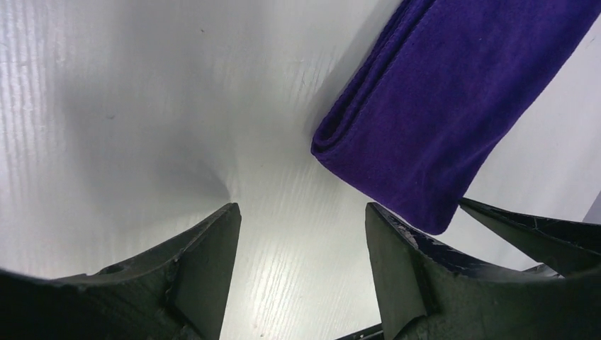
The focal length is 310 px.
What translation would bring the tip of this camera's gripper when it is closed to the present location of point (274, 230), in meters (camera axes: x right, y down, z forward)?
(-0.016, 0.016, 0.030)

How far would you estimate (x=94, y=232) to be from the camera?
0.126 meters

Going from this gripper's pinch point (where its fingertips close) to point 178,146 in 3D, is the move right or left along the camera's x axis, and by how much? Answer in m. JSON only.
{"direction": "left", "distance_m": 0.052}

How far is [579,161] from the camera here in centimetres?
42.8

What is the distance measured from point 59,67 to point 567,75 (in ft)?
1.321

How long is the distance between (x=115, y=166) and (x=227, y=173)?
0.046m

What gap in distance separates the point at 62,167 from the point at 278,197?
97mm

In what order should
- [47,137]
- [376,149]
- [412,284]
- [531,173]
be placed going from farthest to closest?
1. [531,173]
2. [376,149]
3. [47,137]
4. [412,284]

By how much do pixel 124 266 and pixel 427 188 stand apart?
196mm

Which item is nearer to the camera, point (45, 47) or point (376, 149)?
point (45, 47)

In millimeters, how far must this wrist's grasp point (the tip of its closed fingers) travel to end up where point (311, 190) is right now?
34

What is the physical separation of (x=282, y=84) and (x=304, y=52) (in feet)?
0.061

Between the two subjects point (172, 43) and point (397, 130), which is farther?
point (397, 130)

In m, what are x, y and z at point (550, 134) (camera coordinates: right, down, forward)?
(0.273, -0.041, 0.337)

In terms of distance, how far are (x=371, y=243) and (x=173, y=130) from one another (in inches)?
3.84

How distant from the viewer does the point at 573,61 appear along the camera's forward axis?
29.6 centimetres

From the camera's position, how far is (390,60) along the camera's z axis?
170 mm

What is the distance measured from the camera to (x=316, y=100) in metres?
0.159

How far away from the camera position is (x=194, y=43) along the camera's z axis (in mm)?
119

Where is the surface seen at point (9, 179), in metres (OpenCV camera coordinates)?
(-0.102, 0.003, 0.105)

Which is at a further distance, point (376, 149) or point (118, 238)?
point (376, 149)

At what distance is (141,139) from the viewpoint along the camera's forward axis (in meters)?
0.122

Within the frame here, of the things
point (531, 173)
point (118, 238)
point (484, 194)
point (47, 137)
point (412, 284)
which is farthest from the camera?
point (531, 173)

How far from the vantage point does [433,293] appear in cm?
7.0

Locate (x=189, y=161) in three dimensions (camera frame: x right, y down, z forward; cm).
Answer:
(-5.2, -0.4, 13.6)

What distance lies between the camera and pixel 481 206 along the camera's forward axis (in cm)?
20.8

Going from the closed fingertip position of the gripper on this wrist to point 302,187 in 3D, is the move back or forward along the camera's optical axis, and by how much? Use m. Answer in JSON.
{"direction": "forward", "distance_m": 0.028}
